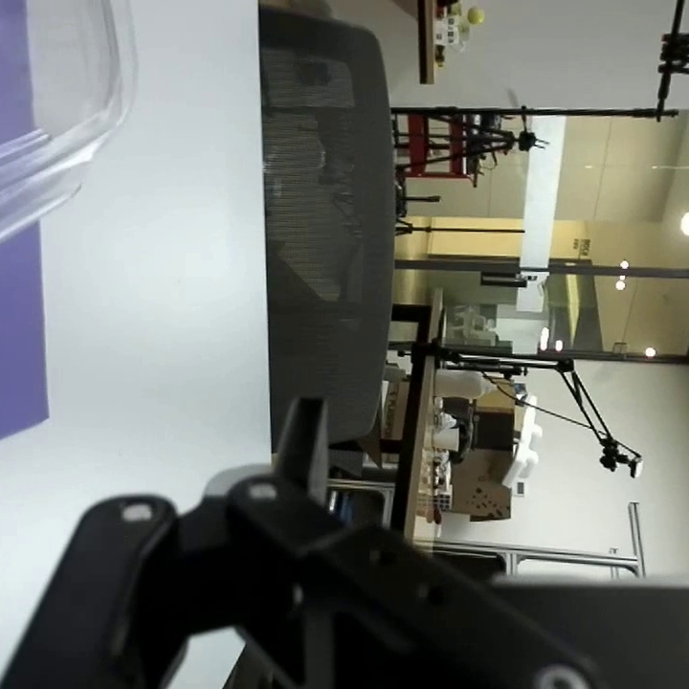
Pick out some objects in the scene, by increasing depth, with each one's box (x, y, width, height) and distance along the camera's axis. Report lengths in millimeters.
- black mesh chair: [260, 8, 134, 438]; 751 mm
- white bottle: [434, 369, 60, 31]; 2152 mm
- black desk lamp arm: [434, 346, 208, 129]; 2213 mm
- cardboard box: [380, 380, 30, 60]; 2467 mm
- red metal frame: [397, 114, 80, 72]; 3975 mm
- cardboard box: [449, 449, 63, 72]; 4379 mm

